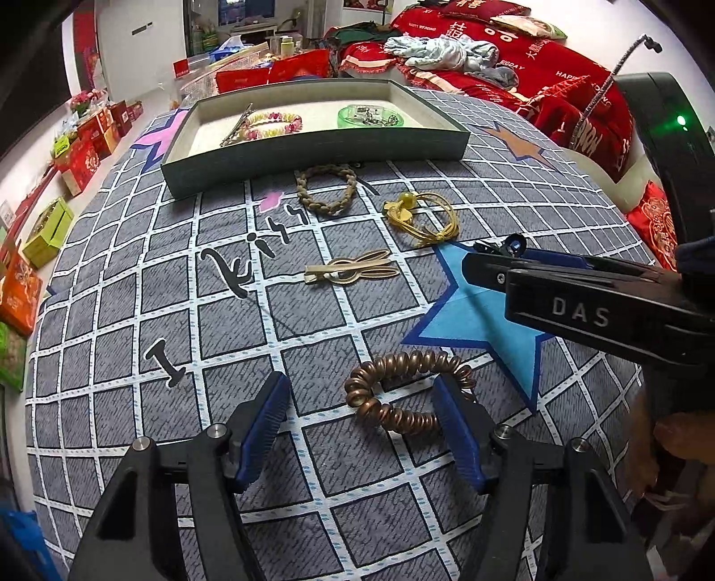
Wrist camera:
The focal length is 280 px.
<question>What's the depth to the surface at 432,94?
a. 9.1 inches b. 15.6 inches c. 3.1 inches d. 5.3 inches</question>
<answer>b.</answer>
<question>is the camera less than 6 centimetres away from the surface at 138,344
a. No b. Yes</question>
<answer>a.</answer>
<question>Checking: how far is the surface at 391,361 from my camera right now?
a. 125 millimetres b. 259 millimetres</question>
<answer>a.</answer>
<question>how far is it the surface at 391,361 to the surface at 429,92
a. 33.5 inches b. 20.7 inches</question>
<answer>b.</answer>
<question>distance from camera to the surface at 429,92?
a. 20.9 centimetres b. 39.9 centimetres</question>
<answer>b.</answer>
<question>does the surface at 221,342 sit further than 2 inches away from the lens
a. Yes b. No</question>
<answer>a.</answer>
